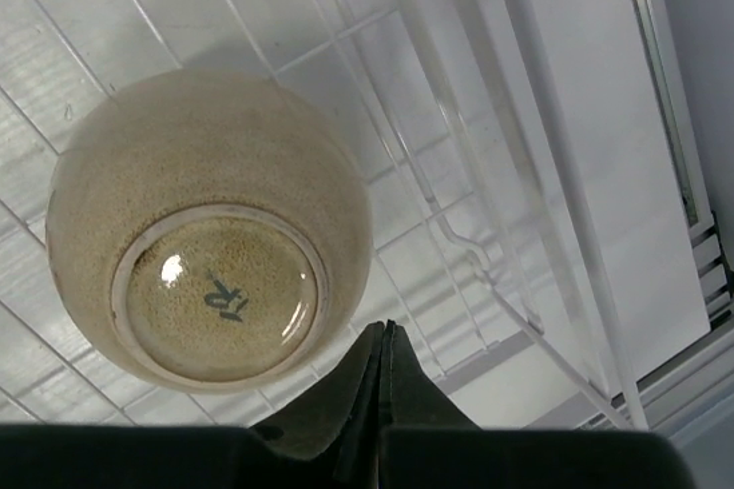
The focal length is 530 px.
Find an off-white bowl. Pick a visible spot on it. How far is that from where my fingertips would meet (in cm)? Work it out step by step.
Where the fingertips would meet: at (384, 338), depth ~ 14.9 cm
Off-white bowl: at (210, 234), depth ~ 14.2 cm
Ahead = object depth - fingertip depth = 14.2 - 14.9 = -0.7 cm
Right of the fingertips ~ -4.7 cm
Down from the fingertips ~ -2.9 cm
Distance = sqrt(ahead**2 + right**2 + down**2) = sqrt((-0.7)**2 + (-4.7)**2 + (-2.9)**2) = 5.6 cm
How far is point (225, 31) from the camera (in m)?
0.219
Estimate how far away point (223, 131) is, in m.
0.149
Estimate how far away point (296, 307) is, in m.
0.157
